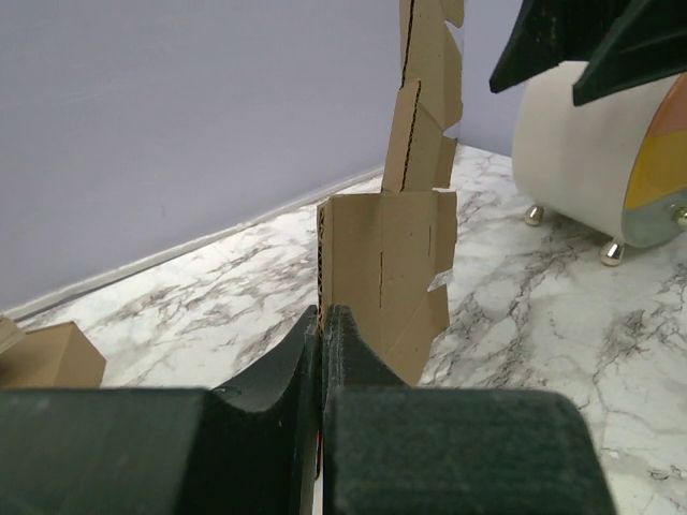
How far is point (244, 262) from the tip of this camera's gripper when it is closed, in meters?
0.471

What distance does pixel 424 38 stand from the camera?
8.57 inches

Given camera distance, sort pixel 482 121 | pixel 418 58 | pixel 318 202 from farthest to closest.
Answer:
pixel 482 121 > pixel 318 202 > pixel 418 58

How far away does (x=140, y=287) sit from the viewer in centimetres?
56.7

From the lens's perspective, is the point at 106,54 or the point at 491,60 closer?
the point at 106,54

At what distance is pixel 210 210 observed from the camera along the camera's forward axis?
26.50 inches

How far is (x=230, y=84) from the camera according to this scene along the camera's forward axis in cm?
61.4

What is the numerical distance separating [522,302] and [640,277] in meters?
0.159

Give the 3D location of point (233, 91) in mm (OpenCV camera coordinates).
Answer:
(-169, -255, 622)

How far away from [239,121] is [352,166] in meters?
0.251

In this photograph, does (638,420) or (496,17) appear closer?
(638,420)

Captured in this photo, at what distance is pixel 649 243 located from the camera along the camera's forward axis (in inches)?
20.52

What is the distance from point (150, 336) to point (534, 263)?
48.2cm

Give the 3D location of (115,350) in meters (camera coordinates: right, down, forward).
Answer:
(-0.261, 0.098, 0.470)

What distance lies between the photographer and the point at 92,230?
57.6 centimetres

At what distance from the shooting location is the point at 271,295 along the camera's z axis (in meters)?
0.532

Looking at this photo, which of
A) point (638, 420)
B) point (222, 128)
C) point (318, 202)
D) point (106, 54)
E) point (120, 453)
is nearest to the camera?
point (120, 453)

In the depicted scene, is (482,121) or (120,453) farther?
(482,121)

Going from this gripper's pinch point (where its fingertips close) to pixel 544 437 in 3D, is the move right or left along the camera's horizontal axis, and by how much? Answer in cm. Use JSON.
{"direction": "right", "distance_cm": 2.2}

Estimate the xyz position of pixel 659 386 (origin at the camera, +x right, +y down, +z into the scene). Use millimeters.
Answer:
(284, 113, 379)

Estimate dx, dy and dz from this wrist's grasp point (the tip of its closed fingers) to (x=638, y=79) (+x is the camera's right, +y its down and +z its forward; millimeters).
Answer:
(198, -139, 124)

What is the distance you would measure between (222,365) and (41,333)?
0.176 meters

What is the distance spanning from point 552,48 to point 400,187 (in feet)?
0.838

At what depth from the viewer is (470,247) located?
0.588m

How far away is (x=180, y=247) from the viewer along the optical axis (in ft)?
2.116

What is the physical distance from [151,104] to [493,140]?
67.9cm

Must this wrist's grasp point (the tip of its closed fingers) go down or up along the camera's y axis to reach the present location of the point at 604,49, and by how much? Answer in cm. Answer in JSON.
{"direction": "up", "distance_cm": 15.4}
